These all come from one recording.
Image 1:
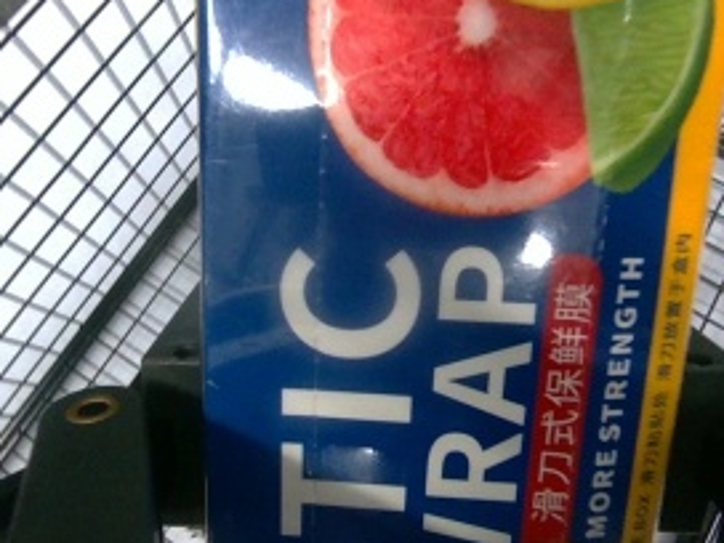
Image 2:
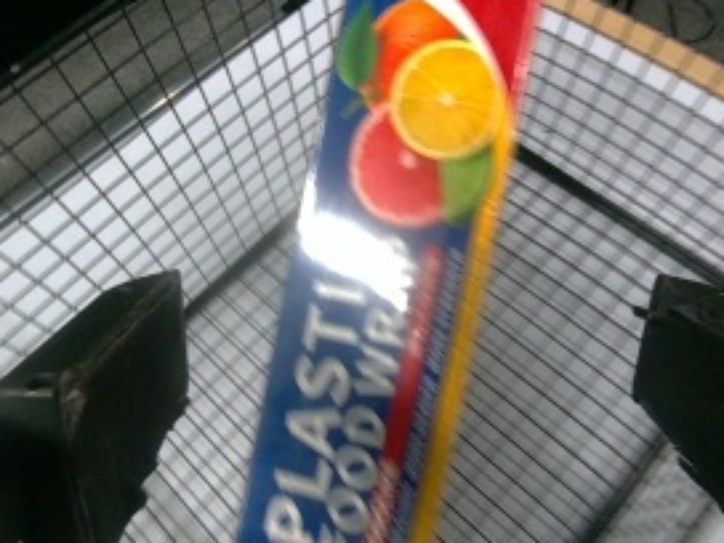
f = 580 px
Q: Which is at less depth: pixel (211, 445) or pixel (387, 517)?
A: Pixel (387, 517)
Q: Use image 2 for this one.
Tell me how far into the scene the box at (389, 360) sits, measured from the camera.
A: 0.151 metres
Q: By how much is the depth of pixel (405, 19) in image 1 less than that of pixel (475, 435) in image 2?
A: 0.208 metres
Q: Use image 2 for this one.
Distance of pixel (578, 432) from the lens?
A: 0.257 metres
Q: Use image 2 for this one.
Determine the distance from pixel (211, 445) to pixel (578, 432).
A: 0.167 metres
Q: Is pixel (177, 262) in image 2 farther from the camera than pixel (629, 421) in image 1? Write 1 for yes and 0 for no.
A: 1
